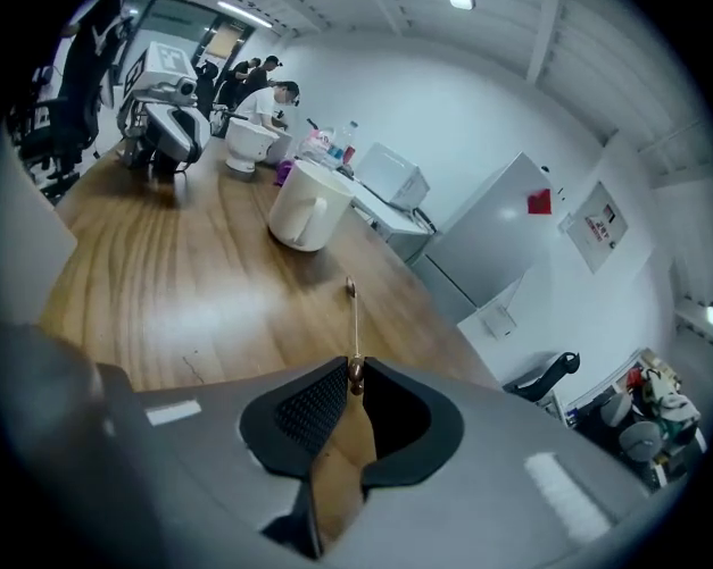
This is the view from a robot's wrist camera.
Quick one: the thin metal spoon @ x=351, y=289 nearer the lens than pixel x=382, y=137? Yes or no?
Yes.

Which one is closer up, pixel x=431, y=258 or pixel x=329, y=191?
Pixel x=329, y=191.

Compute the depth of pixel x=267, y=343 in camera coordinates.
12.0 cm.

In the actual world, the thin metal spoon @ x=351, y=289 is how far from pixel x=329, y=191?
12.0 cm.

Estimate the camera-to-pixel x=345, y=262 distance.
26.0 cm.

